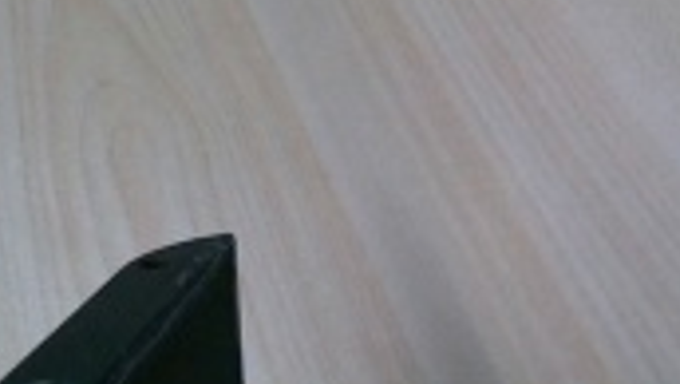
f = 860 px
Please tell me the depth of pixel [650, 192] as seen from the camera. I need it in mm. 152
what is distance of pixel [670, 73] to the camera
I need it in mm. 164
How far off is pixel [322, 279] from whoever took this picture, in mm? 161
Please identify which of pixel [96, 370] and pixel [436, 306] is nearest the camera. pixel [96, 370]
